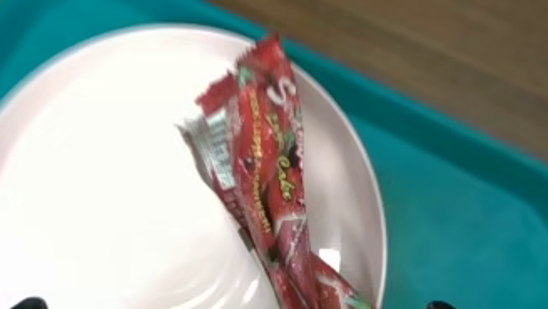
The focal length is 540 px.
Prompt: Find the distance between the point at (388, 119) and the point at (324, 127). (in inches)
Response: 1.2 inches.

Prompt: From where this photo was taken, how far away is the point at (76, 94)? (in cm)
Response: 24.1 centimetres.

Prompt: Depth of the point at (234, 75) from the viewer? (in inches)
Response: 8.4 inches.

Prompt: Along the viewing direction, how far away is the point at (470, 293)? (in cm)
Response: 23.0 centimetres.

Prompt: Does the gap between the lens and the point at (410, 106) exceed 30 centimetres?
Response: No.

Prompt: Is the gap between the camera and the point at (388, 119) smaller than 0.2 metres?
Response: No.

